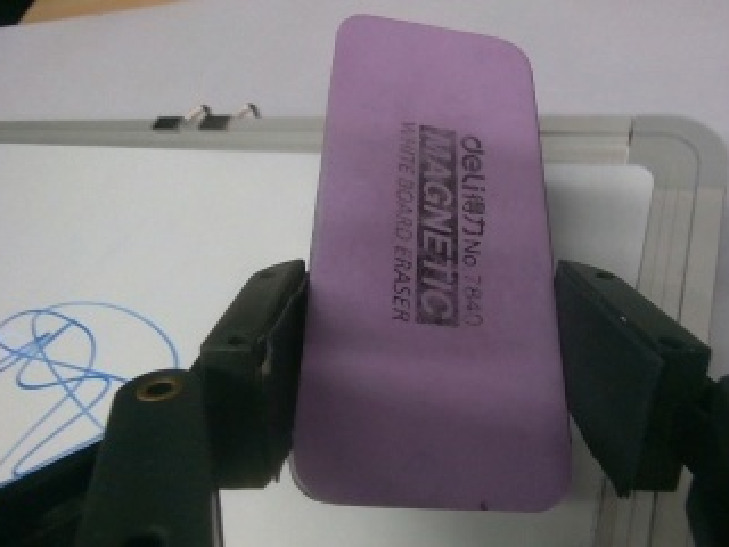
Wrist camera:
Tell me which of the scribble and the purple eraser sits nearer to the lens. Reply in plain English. Comparing the scribble with the purple eraser, the nearer to the camera is the purple eraser.
